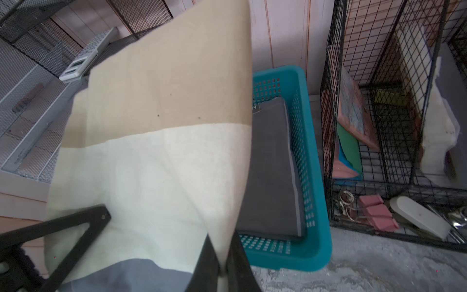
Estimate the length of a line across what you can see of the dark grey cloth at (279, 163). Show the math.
Actual size ≈ 22.7 cm
Opposite edges: (269, 238), (287, 114)
Size in the image = √((287 - 269)² + (238 - 114)²) = 125 px
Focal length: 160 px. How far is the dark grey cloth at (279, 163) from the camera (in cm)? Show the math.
Depth = focal length · actual size / size in the image = 160 · 22.7 / 125 = 29.1 cm
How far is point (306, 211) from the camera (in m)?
0.260
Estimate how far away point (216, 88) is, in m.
0.093
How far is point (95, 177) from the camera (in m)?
0.171
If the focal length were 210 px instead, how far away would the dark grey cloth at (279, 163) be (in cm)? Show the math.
Depth = focal length · actual size / size in the image = 210 · 22.7 / 125 = 38.1 cm
